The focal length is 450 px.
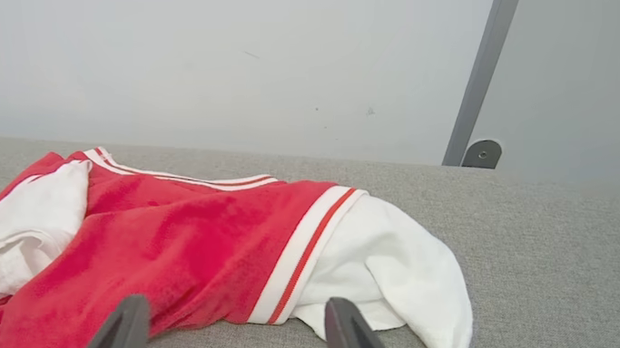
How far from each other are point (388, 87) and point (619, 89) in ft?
0.86

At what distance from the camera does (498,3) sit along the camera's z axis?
540 mm

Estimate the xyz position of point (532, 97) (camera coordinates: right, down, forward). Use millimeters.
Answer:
(260, -88, 601)

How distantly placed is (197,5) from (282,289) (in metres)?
0.41

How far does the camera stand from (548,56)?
574mm

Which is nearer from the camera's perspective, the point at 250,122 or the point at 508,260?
the point at 508,260

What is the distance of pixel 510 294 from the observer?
28.9cm

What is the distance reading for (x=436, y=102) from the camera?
0.59m

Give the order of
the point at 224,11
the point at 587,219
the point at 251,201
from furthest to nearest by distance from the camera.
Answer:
the point at 224,11
the point at 587,219
the point at 251,201

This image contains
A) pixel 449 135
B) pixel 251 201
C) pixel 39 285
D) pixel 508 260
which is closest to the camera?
pixel 39 285

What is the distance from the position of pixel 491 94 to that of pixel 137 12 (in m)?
0.43

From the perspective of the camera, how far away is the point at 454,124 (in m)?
0.61

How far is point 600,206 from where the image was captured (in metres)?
0.39

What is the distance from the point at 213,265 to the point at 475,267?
173mm

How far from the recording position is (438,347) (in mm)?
236

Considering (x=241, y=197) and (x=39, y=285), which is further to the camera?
(x=241, y=197)

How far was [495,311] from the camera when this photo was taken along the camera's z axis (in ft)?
0.91

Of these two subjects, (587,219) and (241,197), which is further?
(587,219)

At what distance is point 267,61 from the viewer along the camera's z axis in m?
0.56

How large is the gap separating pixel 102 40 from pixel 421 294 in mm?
494

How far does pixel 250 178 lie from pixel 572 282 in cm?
22.7

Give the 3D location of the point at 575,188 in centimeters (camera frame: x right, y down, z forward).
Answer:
(21.5, 1.3, 40.8)

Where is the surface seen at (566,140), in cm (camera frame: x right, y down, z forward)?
(31.7, -3.9, 63.0)
